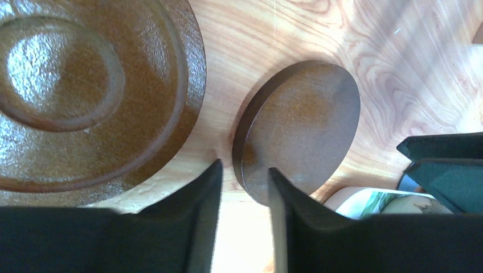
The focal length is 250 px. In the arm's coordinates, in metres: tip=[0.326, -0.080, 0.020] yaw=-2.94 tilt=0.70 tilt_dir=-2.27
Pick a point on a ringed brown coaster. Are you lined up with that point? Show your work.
Ringed brown coaster: pixel (295, 133)
Spot straight below the gripper: (242, 167)
Offset right in the image: about 0.040 m
Offset up in the image: about 0.014 m
Image right, in the arm's axes = (cos(yaw), sin(yaw)) = (cos(-2.94), sin(-2.94)) = (-0.980, -0.200)
Image up, in the arm's axes = (-sin(yaw), cos(yaw)) = (0.200, -0.980)
Move = offset right * image right + offset up * image up = 0.040 * (-0.980, -0.200) + 0.014 * (0.200, -0.980) = (-0.036, -0.022) m
Target = tip + move = (0.326, -0.080) + (-0.036, -0.022) = (0.290, -0.102) m
Length of the move = sqrt((-0.036)^2 + (-0.022)^2) = 0.042 m
Lined up (within 0.02 m)? 0.042 >= 0.02, so no
